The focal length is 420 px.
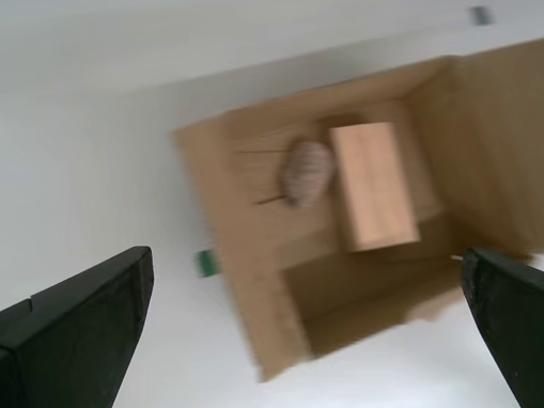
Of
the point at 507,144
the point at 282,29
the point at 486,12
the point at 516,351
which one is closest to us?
the point at 516,351

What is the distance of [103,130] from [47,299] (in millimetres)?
367

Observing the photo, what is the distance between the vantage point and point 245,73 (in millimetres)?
446

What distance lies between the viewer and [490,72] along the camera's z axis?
36.0 cm

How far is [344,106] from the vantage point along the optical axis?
0.432 m

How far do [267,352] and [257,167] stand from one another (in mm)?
215

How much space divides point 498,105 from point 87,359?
0.382 meters

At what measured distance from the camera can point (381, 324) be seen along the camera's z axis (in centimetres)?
33.4

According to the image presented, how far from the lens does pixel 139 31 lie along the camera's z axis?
428mm

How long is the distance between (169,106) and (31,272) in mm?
203

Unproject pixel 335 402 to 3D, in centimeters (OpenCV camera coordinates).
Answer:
(6.2, 19.7, 41.9)

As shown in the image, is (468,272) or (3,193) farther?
(3,193)

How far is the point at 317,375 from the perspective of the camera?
0.419 metres

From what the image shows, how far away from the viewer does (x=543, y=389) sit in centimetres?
8.1

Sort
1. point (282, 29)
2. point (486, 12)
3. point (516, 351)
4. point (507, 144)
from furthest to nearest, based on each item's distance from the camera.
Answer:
point (486, 12), point (282, 29), point (507, 144), point (516, 351)

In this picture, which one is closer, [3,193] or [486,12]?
[3,193]

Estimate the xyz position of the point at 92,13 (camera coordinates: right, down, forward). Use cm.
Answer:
(-18.3, -19.5, 42.2)

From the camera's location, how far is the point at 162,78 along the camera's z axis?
16.79 inches

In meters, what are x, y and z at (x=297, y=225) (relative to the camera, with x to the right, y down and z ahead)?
(0.025, 0.023, 0.428)

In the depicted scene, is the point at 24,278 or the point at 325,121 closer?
the point at 24,278

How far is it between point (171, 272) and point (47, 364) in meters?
0.346

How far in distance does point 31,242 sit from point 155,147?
0.143 m

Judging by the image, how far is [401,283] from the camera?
0.442 metres
